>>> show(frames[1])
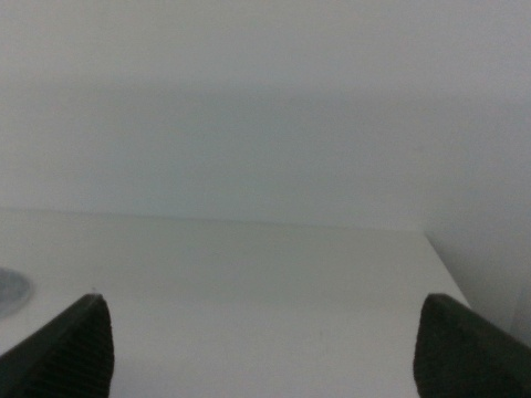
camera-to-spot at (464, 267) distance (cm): 69
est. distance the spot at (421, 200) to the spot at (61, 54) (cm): 48
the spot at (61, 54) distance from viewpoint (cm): 58
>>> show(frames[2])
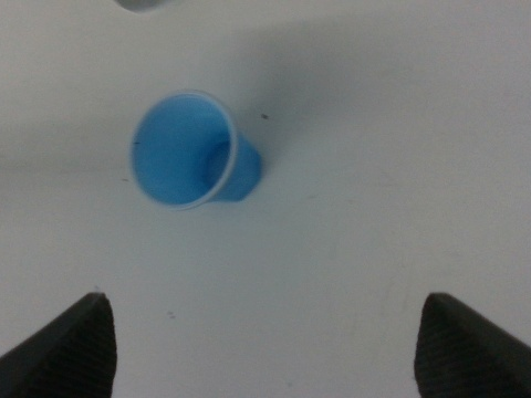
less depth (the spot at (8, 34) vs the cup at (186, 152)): cup at (186, 152)
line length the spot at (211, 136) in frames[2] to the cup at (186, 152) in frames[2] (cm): 2
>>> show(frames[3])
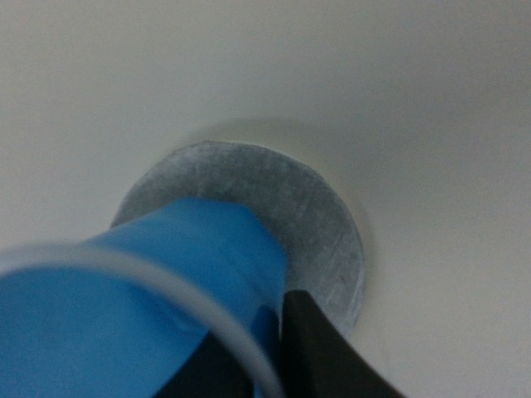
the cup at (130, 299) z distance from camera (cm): 15
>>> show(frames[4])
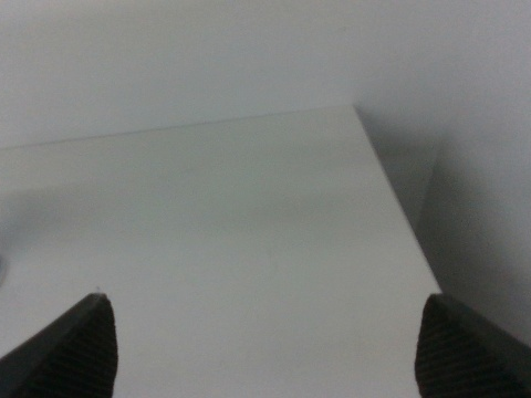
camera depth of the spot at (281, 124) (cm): 68
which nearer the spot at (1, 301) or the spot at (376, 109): spot at (1, 301)
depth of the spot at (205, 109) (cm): 65
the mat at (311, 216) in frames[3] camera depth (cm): 17
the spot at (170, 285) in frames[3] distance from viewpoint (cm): 14
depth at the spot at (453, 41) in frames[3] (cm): 16
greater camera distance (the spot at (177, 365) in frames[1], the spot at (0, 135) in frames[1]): spot at (0, 135) in frames[1]
